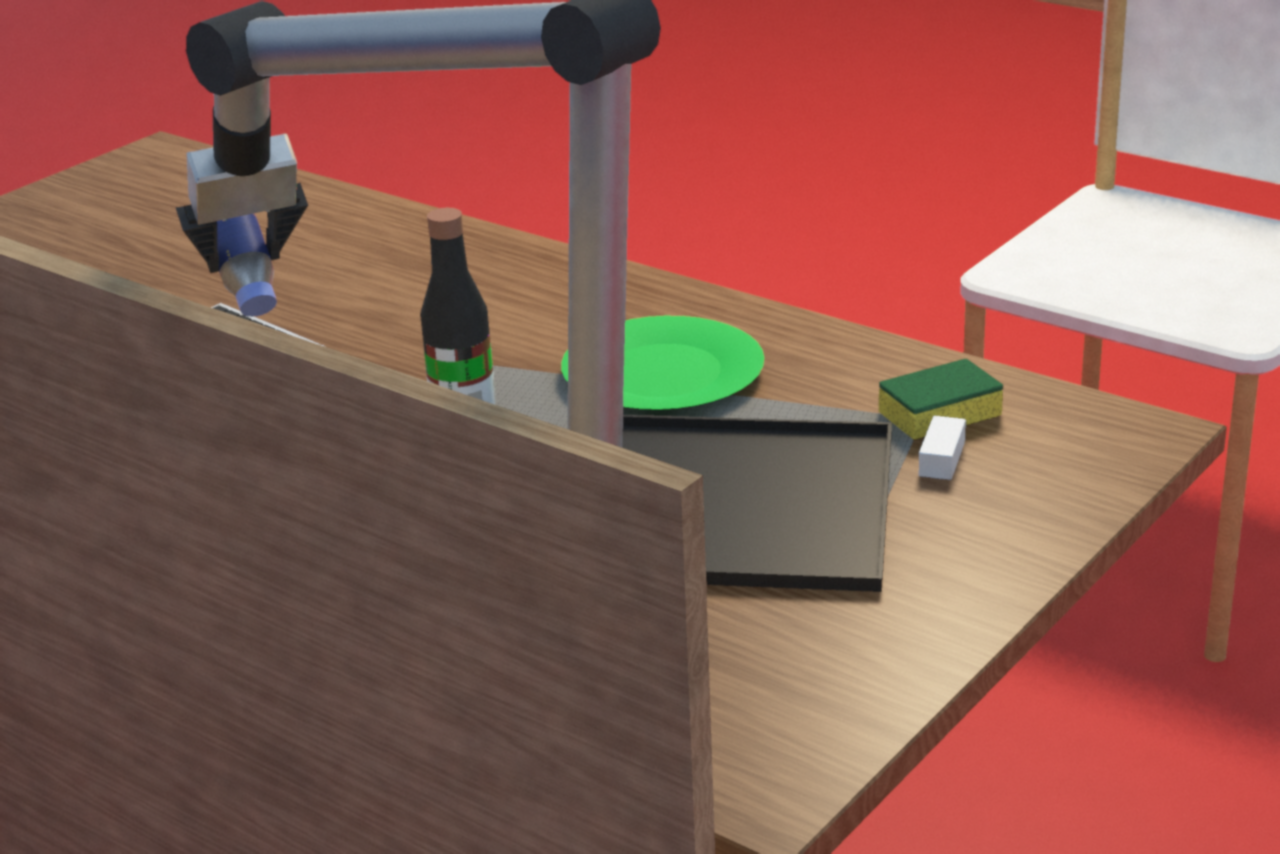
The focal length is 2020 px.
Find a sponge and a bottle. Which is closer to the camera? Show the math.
Sponge: at (940, 396), depth ≈ 183.9 cm
Bottle: at (246, 264), depth ≈ 161.3 cm
Depths: 161.3 < 183.9
Closer: bottle
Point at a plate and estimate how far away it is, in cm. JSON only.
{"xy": [684, 361], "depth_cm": 198.4}
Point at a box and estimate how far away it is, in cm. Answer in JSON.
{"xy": [942, 448], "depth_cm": 177.4}
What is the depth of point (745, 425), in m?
1.859
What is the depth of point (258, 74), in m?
1.405
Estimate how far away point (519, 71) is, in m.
4.914
